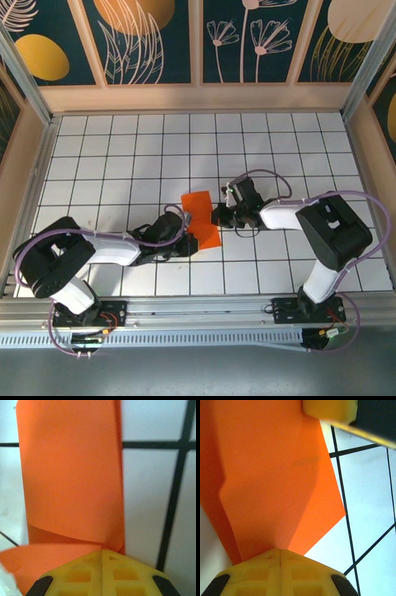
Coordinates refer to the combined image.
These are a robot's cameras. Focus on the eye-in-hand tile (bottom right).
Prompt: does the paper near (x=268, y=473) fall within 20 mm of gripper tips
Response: No

